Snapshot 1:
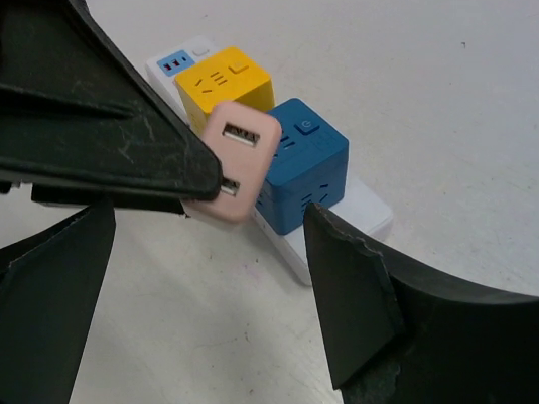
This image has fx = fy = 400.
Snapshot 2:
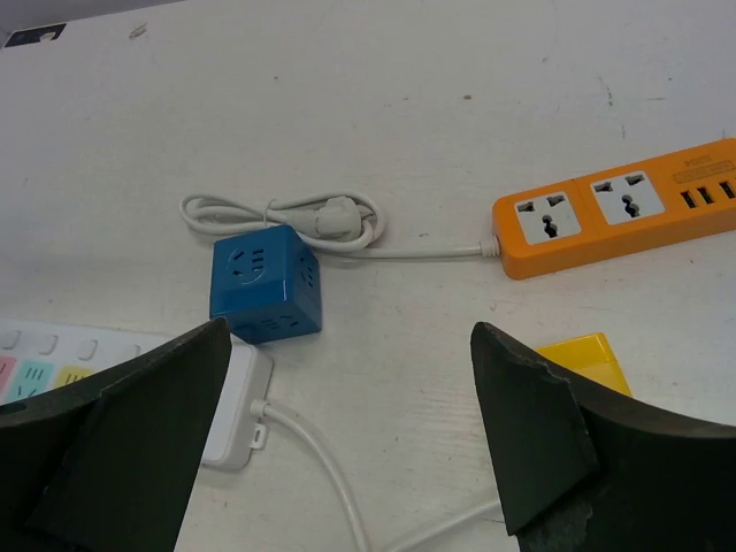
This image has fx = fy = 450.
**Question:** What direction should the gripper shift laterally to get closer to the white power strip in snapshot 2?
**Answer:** left

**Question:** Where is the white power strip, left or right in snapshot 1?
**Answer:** left

